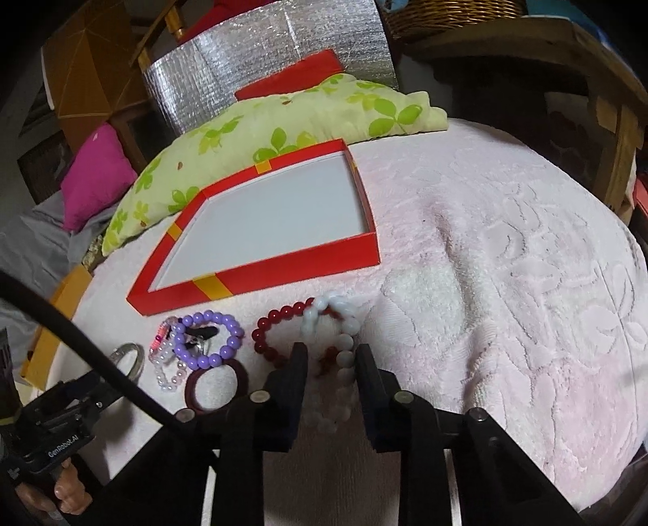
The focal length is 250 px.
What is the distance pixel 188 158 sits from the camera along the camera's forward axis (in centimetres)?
41.0

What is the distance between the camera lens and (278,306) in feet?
0.596

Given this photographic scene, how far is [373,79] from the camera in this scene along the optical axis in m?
0.686

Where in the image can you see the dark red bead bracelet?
(275, 319)

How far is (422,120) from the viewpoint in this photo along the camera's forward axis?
1.183 feet

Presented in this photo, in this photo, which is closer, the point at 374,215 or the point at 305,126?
the point at 374,215

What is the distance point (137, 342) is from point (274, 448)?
23.7cm

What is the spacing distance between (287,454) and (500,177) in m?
0.348

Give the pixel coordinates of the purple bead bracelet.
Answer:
(215, 336)

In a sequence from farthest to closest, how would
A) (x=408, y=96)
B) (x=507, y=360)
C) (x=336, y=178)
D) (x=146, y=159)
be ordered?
1. (x=146, y=159)
2. (x=408, y=96)
3. (x=336, y=178)
4. (x=507, y=360)

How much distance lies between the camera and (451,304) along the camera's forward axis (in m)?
0.144

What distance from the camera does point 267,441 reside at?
66mm

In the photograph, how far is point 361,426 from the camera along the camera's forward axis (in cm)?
11.3

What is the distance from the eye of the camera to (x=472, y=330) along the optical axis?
12.5cm

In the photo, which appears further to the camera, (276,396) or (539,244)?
(539,244)

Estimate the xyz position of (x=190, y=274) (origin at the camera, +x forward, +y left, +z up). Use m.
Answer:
(0.242, 0.151, 0.011)

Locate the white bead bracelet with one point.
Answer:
(342, 352)

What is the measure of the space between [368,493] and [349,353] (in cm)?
7.8

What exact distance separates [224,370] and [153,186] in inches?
19.95

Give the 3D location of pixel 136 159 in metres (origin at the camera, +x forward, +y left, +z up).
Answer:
(0.688, 0.783, 0.513)
